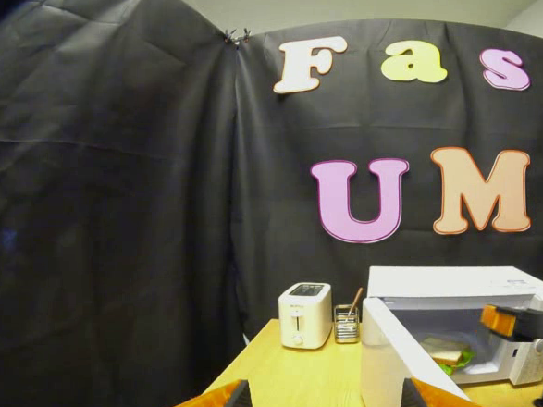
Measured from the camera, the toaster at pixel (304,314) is 67 centimetres away.
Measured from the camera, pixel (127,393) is 46 centimetres away.
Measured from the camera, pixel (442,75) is 81 centimetres away.
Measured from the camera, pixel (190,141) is 83 centimetres away.
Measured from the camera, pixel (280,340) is 73 centimetres away.
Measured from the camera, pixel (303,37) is 100 centimetres away.
